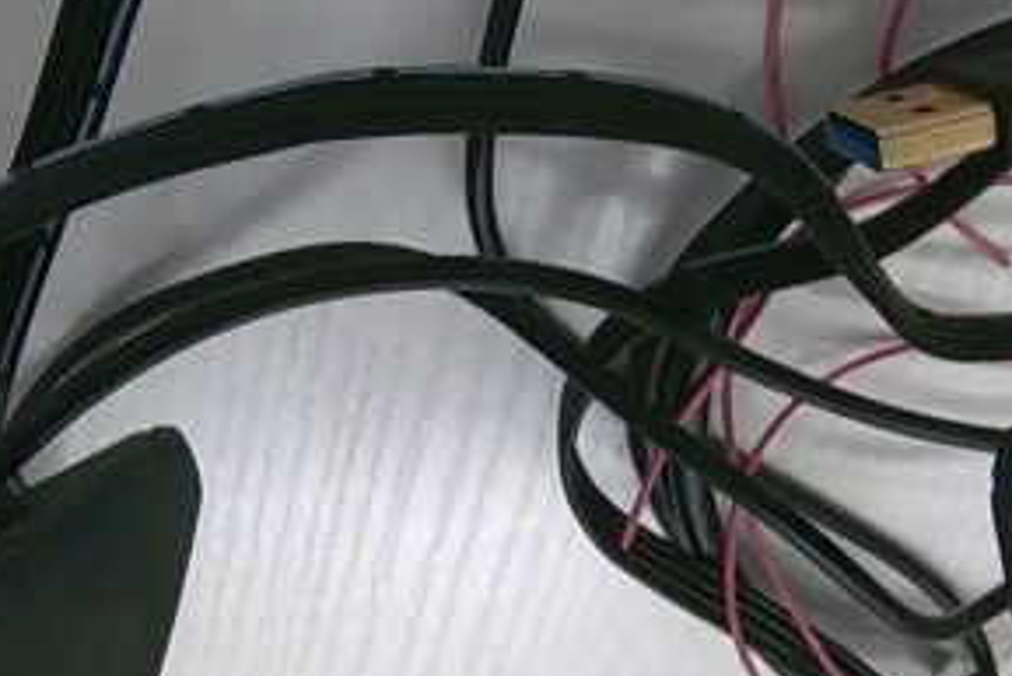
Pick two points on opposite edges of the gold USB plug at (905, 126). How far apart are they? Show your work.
True size ≈ 1.7 cm
Edges: (832, 139), (994, 112)
Size in pixels = sqrt((994 - 832)^2 + (139 - 112)^2) = 164 px
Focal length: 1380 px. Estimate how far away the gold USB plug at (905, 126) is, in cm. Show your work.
Depth = focal length * true size / size in pixels = 1380 * 1.7 / 164 = 14.3 cm
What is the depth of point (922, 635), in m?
0.207
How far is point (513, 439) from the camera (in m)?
0.180
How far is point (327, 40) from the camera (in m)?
0.147
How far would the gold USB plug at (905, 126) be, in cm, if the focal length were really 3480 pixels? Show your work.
Depth = focal length * true size / size in pixels = 3480 * 1.7 / 164 = 36.1 cm
